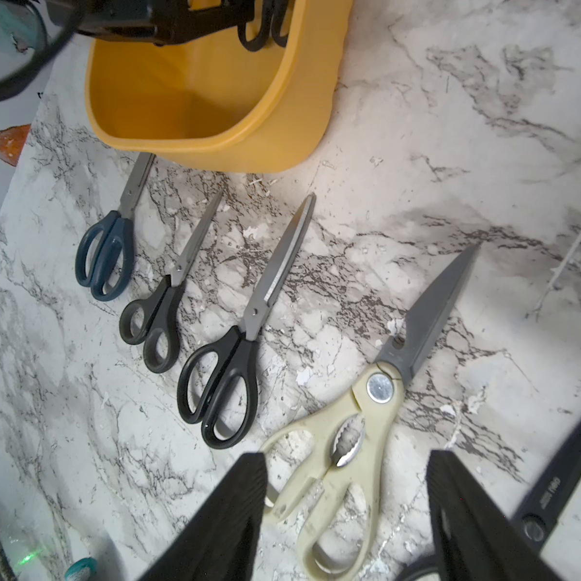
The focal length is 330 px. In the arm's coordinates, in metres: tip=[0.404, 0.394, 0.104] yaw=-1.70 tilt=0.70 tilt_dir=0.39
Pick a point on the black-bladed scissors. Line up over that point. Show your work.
Black-bladed scissors: at (542, 505)
Going straight down, the gripper lands at: (395, 414)
Error right in the image ≈ 0.065 m
Error up in the image ≈ -0.032 m
Image right, in the arm's axes = (cos(yaw), sin(yaw)) = (cos(-1.70), sin(-1.70)) = (-0.129, -0.992)
Image up, in the arm's axes = (-sin(yaw), cos(yaw)) = (0.992, -0.129)
Move = error right × image right + error up × image up = 0.065 × (-0.129, -0.992) + (-0.032) × (0.992, -0.129) = (-0.040, -0.060) m
Target = tip + move = (0.404, 0.394) + (-0.040, -0.060) = (0.364, 0.334) m
Length of the move = √((-0.040)² + (-0.060)²) = 0.072 m
Lined up before the move (within 0.02 m)? 0.072 ≥ 0.02, so no
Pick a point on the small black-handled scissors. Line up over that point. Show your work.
Small black-handled scissors: at (236, 347)
Going straight down, the gripper lands at: (395, 414)
Error right in the image ≈ -0.106 m
Error up in the image ≈ 0.029 m
Image right, in the arm's axes = (cos(yaw), sin(yaw)) = (cos(-1.70), sin(-1.70)) = (-0.129, -0.992)
Image up, in the arm's axes = (-sin(yaw), cos(yaw)) = (0.992, -0.129)
Move = error right × image right + error up × image up = -0.106 × (-0.129, -0.992) + 0.029 × (0.992, -0.129) = (0.042, 0.101) m
Target = tip + move = (0.404, 0.394) + (0.042, 0.101) = (0.446, 0.495) m
Length of the move = √(0.042² + 0.101²) = 0.109 m
Lined up before the move (within 0.02 m)? 0.109 ≥ 0.02, so no
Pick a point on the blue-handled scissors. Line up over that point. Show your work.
Blue-handled scissors: at (113, 231)
Going straight down, the gripper lands at: (395, 414)
Error right in the image ≈ -0.233 m
Error up in the image ≈ 0.115 m
Image right, in the arm's axes = (cos(yaw), sin(yaw)) = (cos(-1.70), sin(-1.70)) = (-0.129, -0.992)
Image up, in the arm's axes = (-sin(yaw), cos(yaw)) = (0.992, -0.129)
Move = error right × image right + error up × image up = -0.233 × (-0.129, -0.992) + 0.115 × (0.992, -0.129) = (0.144, 0.216) m
Target = tip + move = (0.404, 0.394) + (0.144, 0.216) = (0.548, 0.610) m
Length of the move = √(0.144² + 0.216²) = 0.260 m
Lined up before the move (within 0.02 m)? 0.260 ≥ 0.02, so no
